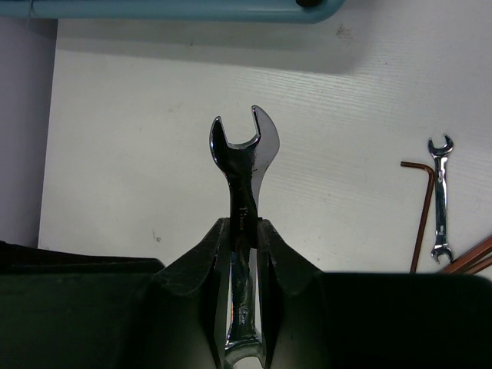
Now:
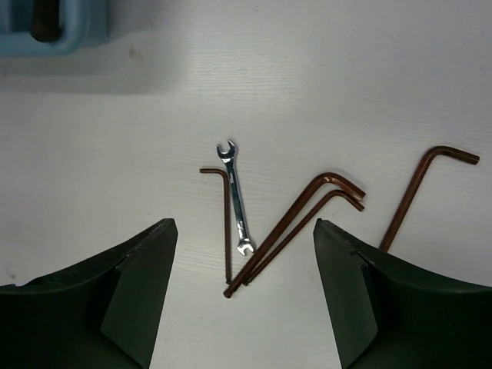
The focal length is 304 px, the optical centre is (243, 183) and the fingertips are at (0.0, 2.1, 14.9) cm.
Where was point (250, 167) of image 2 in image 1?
[467, 168]
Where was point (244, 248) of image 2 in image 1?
[439, 255]
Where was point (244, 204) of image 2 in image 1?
[449, 208]
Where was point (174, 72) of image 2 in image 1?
[386, 56]
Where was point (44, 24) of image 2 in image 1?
out of view
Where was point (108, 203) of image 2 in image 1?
[279, 183]
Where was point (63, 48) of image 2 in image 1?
[315, 15]
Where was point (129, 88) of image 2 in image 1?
[328, 68]
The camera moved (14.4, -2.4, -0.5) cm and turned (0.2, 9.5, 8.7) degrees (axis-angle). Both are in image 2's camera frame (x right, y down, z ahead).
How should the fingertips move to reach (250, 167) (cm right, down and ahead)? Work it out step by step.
In image 1: (467, 168)
Lens distortion: small
Without the rotation = (467, 168) rotated by (-0.2, -9.5, -8.7) degrees = (393, 144)
Disparity in x = 393 − 250 = 143 px
Pixels from centre = 393 − 243 = 150 px
Depth = (focal length × move right − pixels from centre × move ahead) ÷ disparity = (304 × 14.4 − 150 × (-0.5)) ÷ 143 = (4377.6 − (-75)) ÷ 143 = 4452.6 ÷ 143 = 31.1 cm
Right of the camera = (x − centre x) × depth ÷ focal length = (250 − 243) × 31.1 ÷ 304 = 0.7 cm
Down from the camera = (y − centre y) × depth ÷ focal length = (167 − 183) × 31.1 ÷ 304 = -1.6 cm
From the fingertips = (right, down, depth) − fingertips = (0.7, -1.6, 31.1) − (0.0, 2.1, 14.9) = (0.7, -3.7, 16.2) cm
Is that point where the fingertips would close? no
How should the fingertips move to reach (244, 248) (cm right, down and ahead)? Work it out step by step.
In image 1: (439, 255)
Lens distortion: small
Without the rotation = (439, 255) rotated by (-0.2, -9.5, -8.7) degrees = (382, 226)
Disparity in x = 382 − 244 = 138 px
Pixels from centre = 382 − 243 = 139 px
Depth = (focal length × move right − pixels from centre × move ahead) ÷ disparity = (304 × 14.4 − 139 × (-0.5)) ÷ 138 = (4377.6 − (-69.5)) ÷ 138 = 4447.1 ÷ 138 = 32.2 cm
Right of the camera = (x − centre x) × depth ÷ focal length = (244 − 243) × 32.2 ÷ 304 = 0.1 cm
Down from the camera = (y − centre y) × depth ÷ focal length = (248 − 183) × 32.2 ÷ 304 = 6.9 cm
From the fingertips = (right, down, depth) − fingertips = (0.1, 6.9, 32.2) − (0.0, 2.1, 14.9) = (0.1, 4.8, 17.3) cm
Is that point where the fingertips would close? no
